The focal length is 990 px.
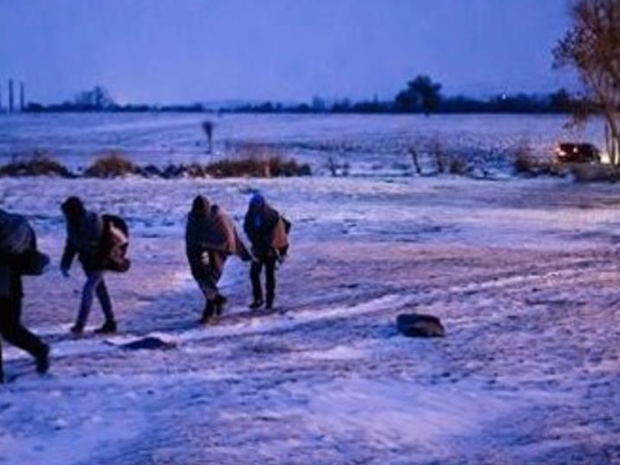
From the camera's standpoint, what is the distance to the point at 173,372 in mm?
9203

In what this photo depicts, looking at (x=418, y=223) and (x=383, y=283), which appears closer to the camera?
(x=383, y=283)

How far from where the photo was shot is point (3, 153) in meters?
61.0

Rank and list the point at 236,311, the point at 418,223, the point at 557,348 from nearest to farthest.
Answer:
the point at 557,348, the point at 236,311, the point at 418,223

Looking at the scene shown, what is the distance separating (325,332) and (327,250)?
8.55m

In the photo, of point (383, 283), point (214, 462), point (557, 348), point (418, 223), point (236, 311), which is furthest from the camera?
point (418, 223)

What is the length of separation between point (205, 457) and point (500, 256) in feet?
42.6

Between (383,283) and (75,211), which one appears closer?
(75,211)

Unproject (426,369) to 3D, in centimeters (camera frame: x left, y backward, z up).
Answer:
(-109, -941, -129)

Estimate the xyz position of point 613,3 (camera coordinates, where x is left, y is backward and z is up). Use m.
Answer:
(-13.74, -45.94, 10.38)

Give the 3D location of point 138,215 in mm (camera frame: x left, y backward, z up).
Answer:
(4611, -26400, 448)

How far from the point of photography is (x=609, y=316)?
1211cm

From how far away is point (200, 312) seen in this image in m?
13.0

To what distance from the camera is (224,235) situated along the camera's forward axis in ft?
39.9

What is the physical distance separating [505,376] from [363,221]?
16676 millimetres

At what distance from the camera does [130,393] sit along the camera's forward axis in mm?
8371

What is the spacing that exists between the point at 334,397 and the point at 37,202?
22713mm

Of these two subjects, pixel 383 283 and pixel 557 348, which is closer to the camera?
pixel 557 348

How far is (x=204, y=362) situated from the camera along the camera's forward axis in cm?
967

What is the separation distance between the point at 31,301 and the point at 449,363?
6.48 meters

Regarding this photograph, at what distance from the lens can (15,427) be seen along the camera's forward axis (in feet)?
23.9

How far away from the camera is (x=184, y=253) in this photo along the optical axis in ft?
63.3

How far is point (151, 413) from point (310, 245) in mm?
13060
